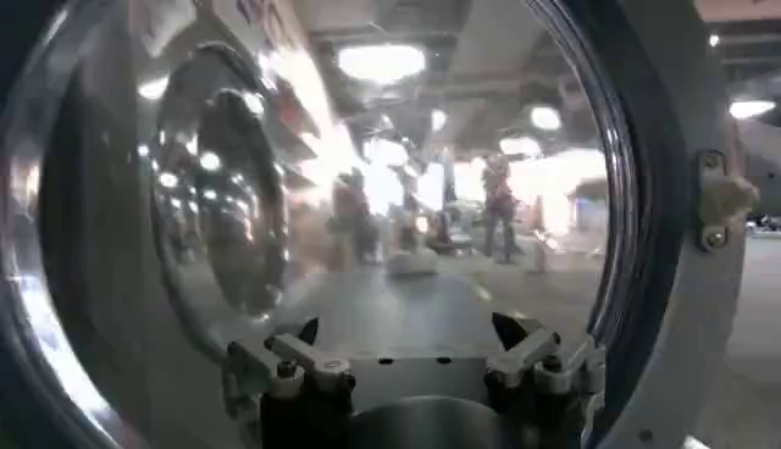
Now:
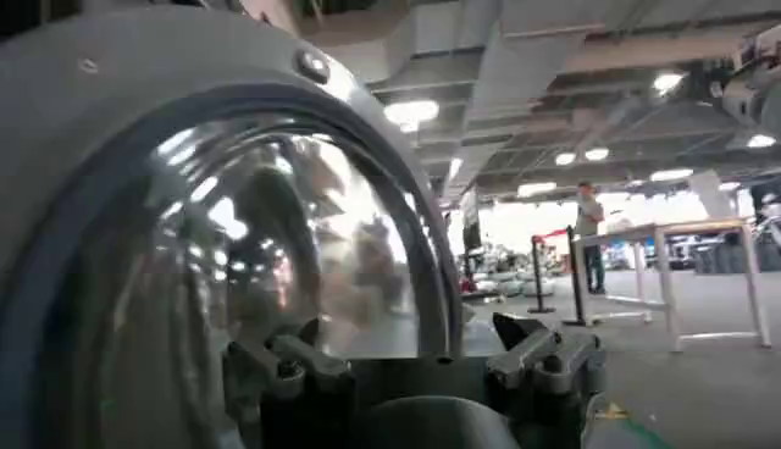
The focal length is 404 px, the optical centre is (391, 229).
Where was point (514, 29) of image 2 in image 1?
out of view
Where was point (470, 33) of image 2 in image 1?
out of view
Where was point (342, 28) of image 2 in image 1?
out of view
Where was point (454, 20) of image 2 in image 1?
out of view
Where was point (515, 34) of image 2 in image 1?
out of view
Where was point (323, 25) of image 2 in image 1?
out of view
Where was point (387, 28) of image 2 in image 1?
out of view
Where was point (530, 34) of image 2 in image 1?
out of view
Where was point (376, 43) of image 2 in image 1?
out of view
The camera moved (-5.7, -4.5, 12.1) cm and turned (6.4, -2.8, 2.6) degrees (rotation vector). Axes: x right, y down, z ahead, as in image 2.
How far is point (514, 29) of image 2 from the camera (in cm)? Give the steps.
Match in image 1: out of view, so can't triangulate
Estimated depth ≈ 456.1 cm
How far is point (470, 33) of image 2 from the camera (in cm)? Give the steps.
Match in image 1: out of view, so can't triangulate
Estimated depth ≈ 525.9 cm
